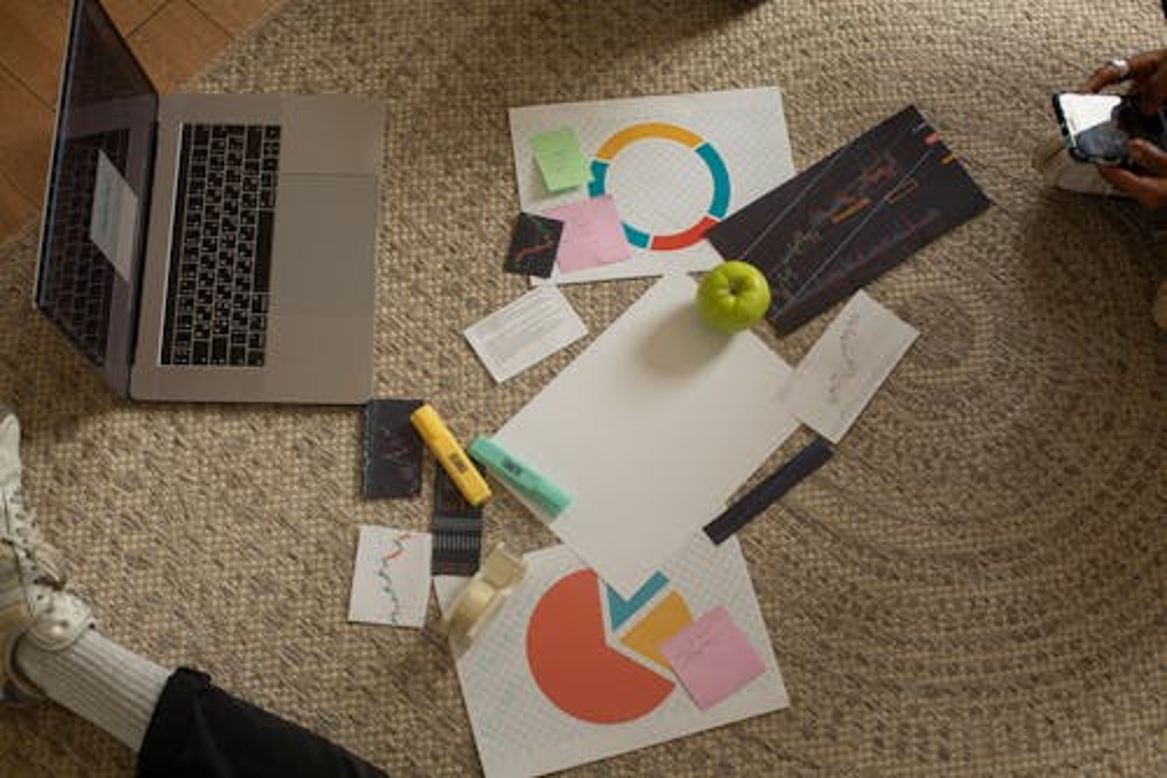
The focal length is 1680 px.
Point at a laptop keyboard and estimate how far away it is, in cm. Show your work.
Position in the image: (222, 246)
Opposite edges: (211, 363), (234, 124)
Size in the image = sqrt((234 - 211)**2 + (363 - 124)**2) = 240 px
Real size ~ 24.9 cm
Depth = focal length * real size / size in the image = 1680 * 24.9 / 240 = 174.3 cm
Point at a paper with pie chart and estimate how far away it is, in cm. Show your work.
Position in the image: (661, 169)
Opposite edges: (519, 188), (790, 153)
Size in the image = sqrt((790 - 519)**2 + (188 - 153)**2) = 273 px
Real size ~ 29.2 cm
Depth = focal length * real size / size in the image = 1680 * 29.2 / 273 = 179.7 cm
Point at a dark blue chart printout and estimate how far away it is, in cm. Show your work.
Position in the image: (850, 218)
Opposite edges: (759, 267), (955, 157)
Size in the image = sqrt((955 - 759)**2 + (267 - 157)**2) = 225 px
Real size ~ 23.8 cm
Depth = focal length * real size / size in the image = 1680 * 23.8 / 225 = 177.7 cm
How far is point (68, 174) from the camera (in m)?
1.596
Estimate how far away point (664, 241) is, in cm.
177.5
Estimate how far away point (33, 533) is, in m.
1.688
